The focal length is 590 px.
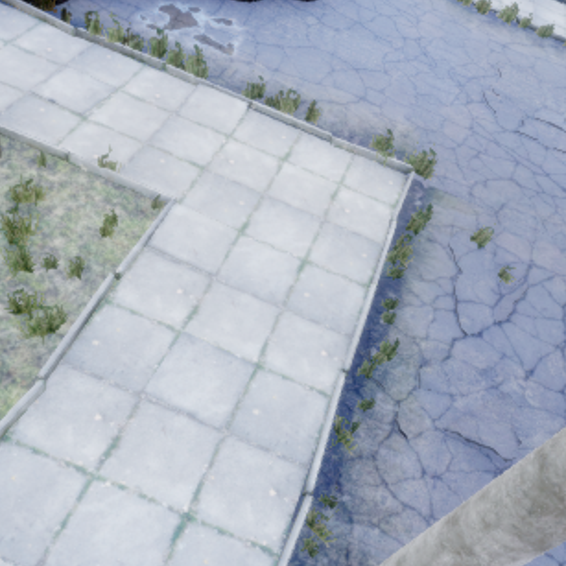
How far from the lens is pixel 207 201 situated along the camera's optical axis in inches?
346

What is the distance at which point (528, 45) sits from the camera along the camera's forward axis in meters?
15.8

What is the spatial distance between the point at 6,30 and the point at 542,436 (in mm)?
10602

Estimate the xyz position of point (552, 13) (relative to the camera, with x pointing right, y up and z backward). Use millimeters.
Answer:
(7961, 7891, -17771)

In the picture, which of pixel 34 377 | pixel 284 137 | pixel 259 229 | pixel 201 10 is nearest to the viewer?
pixel 34 377

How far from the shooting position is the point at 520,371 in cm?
807

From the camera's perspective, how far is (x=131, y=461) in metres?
5.96

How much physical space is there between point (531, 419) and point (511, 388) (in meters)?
0.49

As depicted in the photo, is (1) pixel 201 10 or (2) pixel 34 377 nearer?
(2) pixel 34 377

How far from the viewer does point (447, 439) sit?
7.04 metres

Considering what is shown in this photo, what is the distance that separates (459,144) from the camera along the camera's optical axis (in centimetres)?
1162

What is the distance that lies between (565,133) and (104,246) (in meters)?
10.4

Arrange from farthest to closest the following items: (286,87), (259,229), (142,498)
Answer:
(286,87) > (259,229) > (142,498)

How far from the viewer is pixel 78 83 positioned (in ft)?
32.3

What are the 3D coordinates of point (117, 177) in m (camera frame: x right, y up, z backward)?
(-2.34, 1.46, -8.50)

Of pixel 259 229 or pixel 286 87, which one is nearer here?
pixel 259 229

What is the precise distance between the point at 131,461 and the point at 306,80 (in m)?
8.44

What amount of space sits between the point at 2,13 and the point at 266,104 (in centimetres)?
483

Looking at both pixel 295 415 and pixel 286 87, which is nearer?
pixel 295 415

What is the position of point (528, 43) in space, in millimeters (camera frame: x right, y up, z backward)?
(6479, 6271, -15837)

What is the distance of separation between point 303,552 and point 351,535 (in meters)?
0.56

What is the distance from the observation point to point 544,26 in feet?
53.1

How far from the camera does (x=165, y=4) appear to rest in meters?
12.3
